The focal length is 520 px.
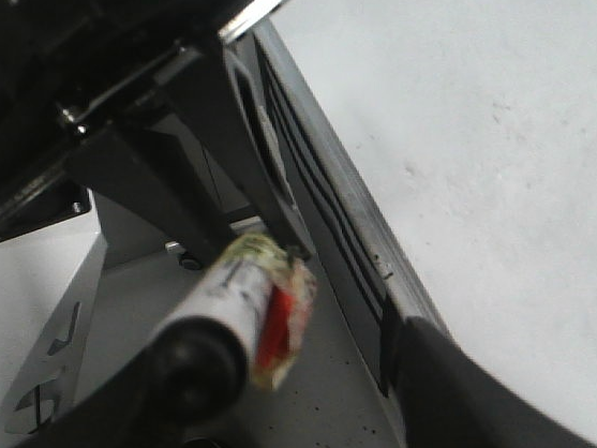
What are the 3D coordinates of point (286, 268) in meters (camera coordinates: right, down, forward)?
(-0.003, 0.012, 0.138)

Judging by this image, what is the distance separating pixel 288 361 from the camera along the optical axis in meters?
0.132

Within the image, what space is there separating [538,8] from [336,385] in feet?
3.372

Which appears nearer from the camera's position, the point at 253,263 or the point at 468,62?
the point at 253,263

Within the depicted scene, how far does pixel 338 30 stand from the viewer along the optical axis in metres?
0.384

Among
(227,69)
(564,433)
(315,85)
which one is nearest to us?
(564,433)

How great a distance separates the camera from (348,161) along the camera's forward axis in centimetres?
34.4

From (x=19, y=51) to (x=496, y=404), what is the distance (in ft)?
0.480

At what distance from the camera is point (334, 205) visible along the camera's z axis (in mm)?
365

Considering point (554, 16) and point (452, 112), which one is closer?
point (554, 16)

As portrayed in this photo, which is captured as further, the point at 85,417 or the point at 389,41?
the point at 389,41

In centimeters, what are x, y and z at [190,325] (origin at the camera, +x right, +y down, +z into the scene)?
(-1.9, 1.8, 9.3)

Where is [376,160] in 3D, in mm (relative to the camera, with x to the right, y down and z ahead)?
(49, -40, 327)

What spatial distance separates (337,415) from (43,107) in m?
1.098

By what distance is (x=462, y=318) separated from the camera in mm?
263

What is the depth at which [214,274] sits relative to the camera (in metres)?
0.117

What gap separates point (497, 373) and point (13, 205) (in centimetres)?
21.3

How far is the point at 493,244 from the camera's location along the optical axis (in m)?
0.259

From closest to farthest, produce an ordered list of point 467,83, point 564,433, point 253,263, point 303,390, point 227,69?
point 564,433
point 253,263
point 227,69
point 467,83
point 303,390

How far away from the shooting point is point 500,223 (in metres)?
0.258

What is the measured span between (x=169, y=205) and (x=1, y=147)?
2.10 inches

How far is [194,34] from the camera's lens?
157mm

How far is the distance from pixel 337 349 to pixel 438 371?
1.160 m
